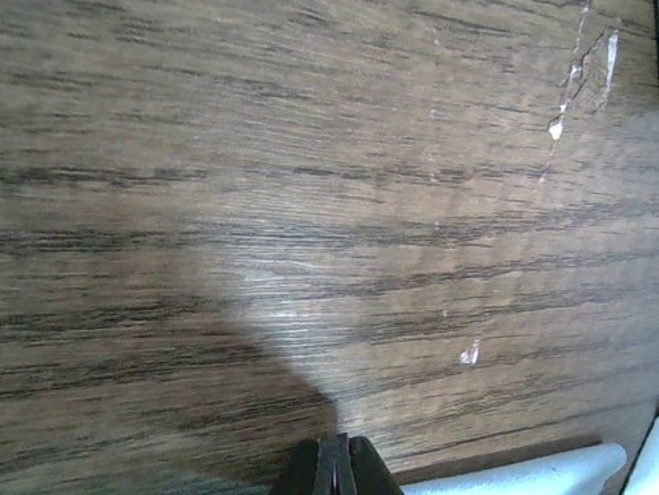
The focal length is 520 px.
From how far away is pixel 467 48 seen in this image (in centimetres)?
8.7

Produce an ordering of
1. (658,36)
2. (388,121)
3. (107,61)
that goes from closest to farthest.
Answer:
(107,61), (388,121), (658,36)

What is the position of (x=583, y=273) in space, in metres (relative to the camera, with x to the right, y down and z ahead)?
(0.058, 0.006, 0.118)

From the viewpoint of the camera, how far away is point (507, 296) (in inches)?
4.24

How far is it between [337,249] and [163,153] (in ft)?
0.101

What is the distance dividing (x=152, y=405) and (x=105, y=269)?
0.073 feet

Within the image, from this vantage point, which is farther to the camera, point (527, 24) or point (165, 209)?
point (527, 24)

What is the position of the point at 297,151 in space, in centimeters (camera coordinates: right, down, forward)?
(-0.5, -1.4, 7.7)

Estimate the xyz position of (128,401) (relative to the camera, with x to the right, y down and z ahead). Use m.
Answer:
(-0.029, 0.022, 0.075)

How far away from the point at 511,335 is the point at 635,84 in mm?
58

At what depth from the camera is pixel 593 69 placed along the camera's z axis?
10.2cm

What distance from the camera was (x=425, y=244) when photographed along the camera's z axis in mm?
94

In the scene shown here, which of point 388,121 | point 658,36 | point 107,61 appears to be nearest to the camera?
point 107,61

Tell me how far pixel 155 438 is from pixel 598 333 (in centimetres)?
10.6

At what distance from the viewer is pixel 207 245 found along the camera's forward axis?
0.244 feet

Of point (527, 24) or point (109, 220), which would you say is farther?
point (527, 24)

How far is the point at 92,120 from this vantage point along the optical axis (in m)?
0.064

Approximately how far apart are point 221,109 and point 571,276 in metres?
0.086

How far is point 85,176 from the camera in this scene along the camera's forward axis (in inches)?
2.55

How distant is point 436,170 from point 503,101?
0.060ft

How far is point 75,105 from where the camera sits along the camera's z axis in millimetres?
62

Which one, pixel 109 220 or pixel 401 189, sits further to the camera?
pixel 401 189

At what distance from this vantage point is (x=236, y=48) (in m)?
0.070
